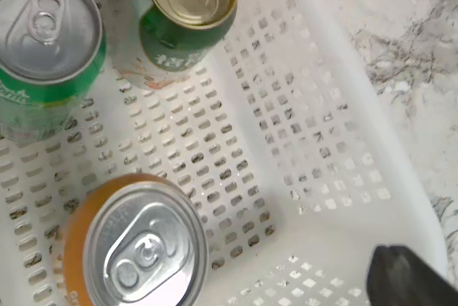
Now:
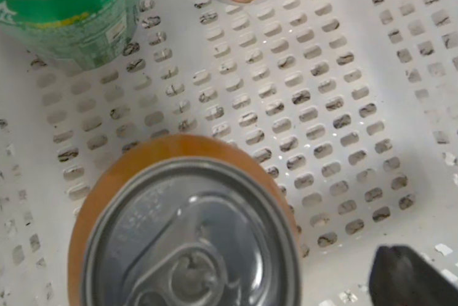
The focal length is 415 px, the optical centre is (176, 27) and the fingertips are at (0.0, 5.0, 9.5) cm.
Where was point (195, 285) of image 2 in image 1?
[149, 257]
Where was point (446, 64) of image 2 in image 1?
[288, 130]
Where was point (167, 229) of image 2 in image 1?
[133, 224]
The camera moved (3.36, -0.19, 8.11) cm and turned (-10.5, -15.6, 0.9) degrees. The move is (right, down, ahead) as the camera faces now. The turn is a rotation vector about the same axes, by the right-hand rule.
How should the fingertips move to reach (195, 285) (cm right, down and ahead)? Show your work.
Match in image 1: (149, 257)
Lens distortion: small
Without the rotation = (149, 257) rotated by (10.5, 15.6, -0.9) degrees = (264, 168)
Shift in y = 168 - 285 = -117 px
Pixels from centre = 168 - 27 = 141 px
Depth = (focal length × move down - pixels from centre × move ahead) / shift = (415 × (-0.19) - 141 × 8.11) / (-117) = (-78.85 - 1143.51) / (-117) = -1222.36 / (-117) = 10.4 cm
Right of the camera ≈ 0.5 cm
Down from the camera ≈ 6.0 cm
Offset = (right, down, depth) - fingertips = (0.5, 6.0, 10.4) - (0.0, 5.0, 9.5) = (0.5, 1.0, 0.9) cm
Between the fingers? maybe
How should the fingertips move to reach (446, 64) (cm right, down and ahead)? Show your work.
Match in image 1: (288, 130)
Lens distortion: small
Without the rotation = (288, 130) rotated by (10.5, 15.6, -0.9) degrees = (418, 56)
Shift in x = 418 - 446 = -28 px
Pixels from centre = 418 - 176 = 242 px
Depth = (focal length × move right - pixels from centre × move ahead) / shift = (415 × 3.36 - 242 × 8.11) / (-28) = (1394.4 - 1962.62) / (-28) = -568.22 / (-28) = 20.3 cm
Right of the camera = (x - centre x) × depth / focal length = (446 - 176) × 20.3 / 415 = 13.2 cm
Down from the camera = (y - centre y) × depth / focal length = (64 - 27) × 20.3 / 415 = 1.8 cm
Offset = (right, down, depth) - fingertips = (13.2, 1.8, 20.3) - (0.0, 5.0, 9.5) = (13.2, -3.2, 10.8) cm
Between the fingers? no
